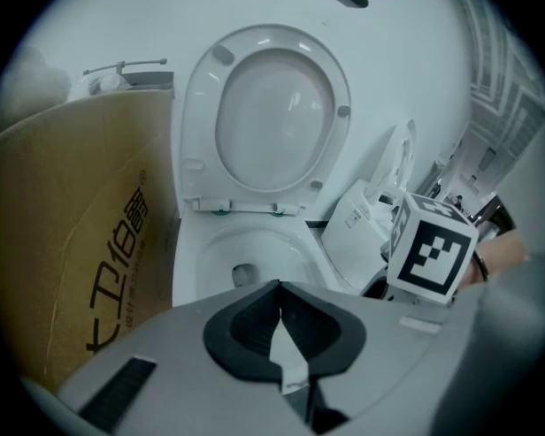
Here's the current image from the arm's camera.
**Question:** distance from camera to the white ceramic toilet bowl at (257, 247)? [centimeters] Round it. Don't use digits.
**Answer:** forty-three centimetres

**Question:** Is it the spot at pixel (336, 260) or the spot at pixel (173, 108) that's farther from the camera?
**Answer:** the spot at pixel (336, 260)

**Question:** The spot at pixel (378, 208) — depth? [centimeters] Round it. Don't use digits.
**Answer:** sixty-five centimetres

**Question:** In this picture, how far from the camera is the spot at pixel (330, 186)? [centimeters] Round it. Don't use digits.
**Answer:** seventy-six centimetres

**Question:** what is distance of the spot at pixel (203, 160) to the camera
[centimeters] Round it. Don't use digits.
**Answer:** twenty-three centimetres

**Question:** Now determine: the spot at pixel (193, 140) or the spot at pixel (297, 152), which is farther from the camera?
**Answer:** the spot at pixel (297, 152)

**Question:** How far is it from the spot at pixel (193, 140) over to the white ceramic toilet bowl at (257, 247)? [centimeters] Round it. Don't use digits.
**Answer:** thirty-four centimetres

